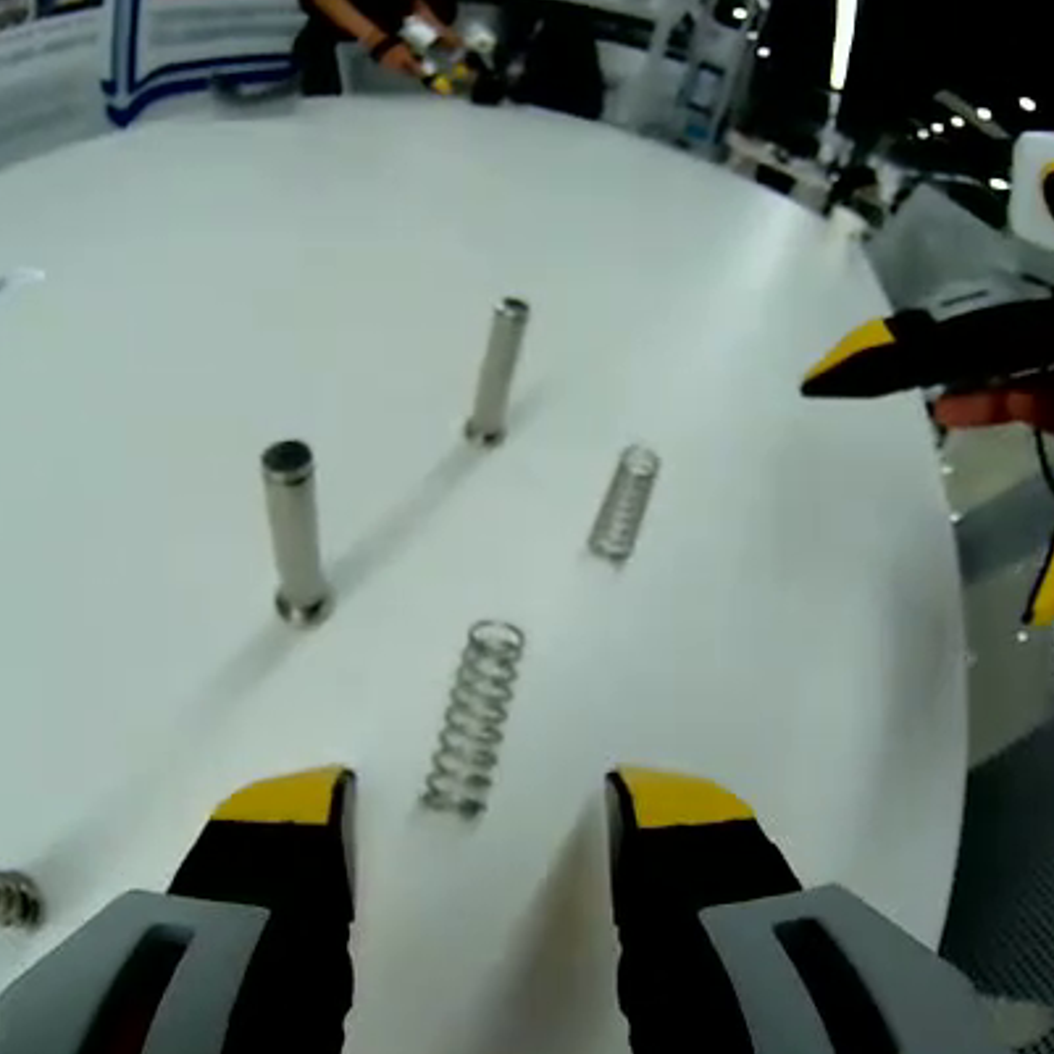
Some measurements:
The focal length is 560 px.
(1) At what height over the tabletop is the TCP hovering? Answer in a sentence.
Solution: The tool tip's height over the tabletop is 1.5 centimetres.
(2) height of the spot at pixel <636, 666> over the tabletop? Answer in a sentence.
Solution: Relative to the tabletop, the height of the spot at pixel <636, 666> is 0.0 centimetres.
